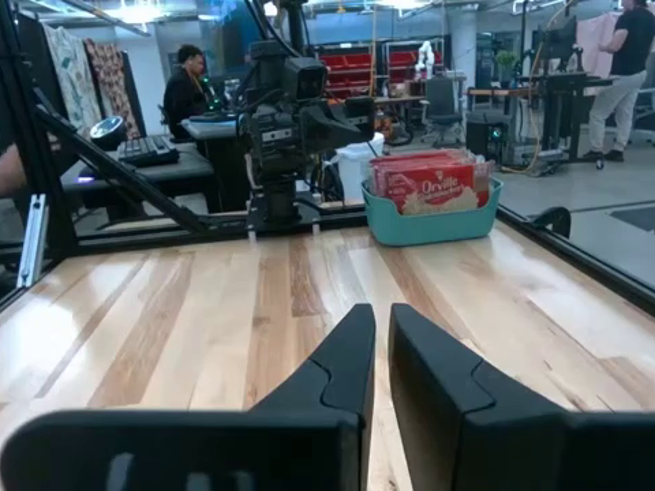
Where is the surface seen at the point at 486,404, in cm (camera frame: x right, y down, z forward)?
(2.2, 2.2, 6.0)

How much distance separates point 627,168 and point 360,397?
509.9cm

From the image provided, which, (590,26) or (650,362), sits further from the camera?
(590,26)

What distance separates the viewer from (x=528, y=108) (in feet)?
14.763

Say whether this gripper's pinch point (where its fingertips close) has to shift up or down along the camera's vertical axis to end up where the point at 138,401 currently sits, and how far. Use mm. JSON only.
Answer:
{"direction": "down", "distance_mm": 112}

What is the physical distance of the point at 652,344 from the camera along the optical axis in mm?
388

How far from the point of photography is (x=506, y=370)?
1.225ft

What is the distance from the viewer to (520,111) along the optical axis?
4.557 meters

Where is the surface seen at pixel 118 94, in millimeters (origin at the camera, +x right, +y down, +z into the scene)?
(-2204, -1588, 4718)

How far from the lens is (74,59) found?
412.3cm

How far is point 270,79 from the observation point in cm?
62.5

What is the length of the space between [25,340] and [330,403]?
1.786 feet

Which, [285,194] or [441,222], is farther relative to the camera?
[285,194]

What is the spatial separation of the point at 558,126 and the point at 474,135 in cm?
83.1

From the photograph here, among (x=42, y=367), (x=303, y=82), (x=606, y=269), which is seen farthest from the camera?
(x=303, y=82)

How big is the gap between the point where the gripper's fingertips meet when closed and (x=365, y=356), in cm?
3.4

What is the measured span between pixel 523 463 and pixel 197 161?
3.722 feet

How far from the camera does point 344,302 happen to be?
1.682ft

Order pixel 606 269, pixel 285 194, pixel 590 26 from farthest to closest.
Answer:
pixel 590 26 → pixel 285 194 → pixel 606 269

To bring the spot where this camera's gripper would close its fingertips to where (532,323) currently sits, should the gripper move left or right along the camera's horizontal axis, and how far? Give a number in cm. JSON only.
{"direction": "right", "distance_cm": 19.2}

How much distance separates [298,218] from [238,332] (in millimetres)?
313

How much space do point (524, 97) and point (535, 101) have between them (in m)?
0.117

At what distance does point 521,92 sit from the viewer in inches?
175.32

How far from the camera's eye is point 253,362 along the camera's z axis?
1.367 feet

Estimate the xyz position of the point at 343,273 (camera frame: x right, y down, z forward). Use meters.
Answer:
(0.021, 0.037, 0.587)

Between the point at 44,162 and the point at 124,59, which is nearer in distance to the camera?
the point at 44,162

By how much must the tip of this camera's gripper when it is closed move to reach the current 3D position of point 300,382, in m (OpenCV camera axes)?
(-0.018, 0.002, -0.041)
